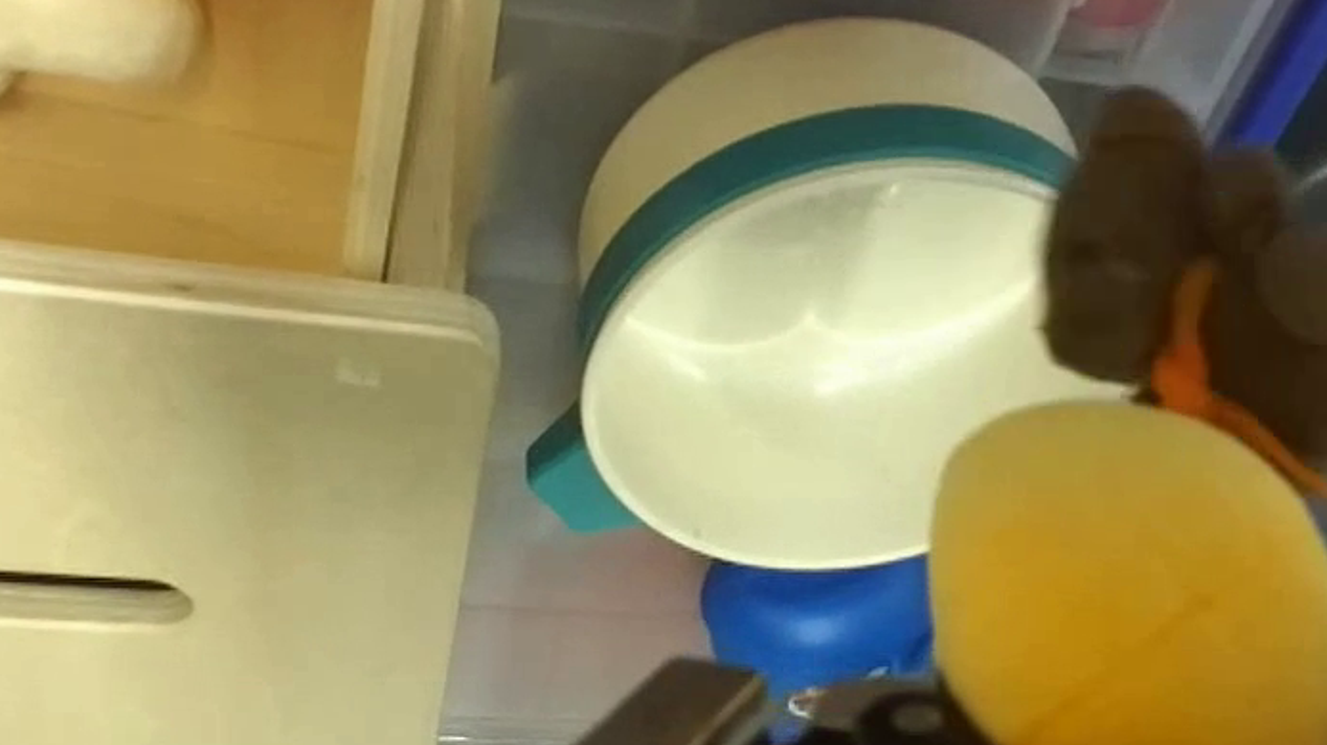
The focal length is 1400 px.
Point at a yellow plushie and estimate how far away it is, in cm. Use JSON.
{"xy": [1142, 588], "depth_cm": 13.4}
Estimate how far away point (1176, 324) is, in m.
0.189
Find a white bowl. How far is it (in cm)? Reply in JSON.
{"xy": [787, 382], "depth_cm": 36.2}
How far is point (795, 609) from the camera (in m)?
0.397
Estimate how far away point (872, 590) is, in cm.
39.8
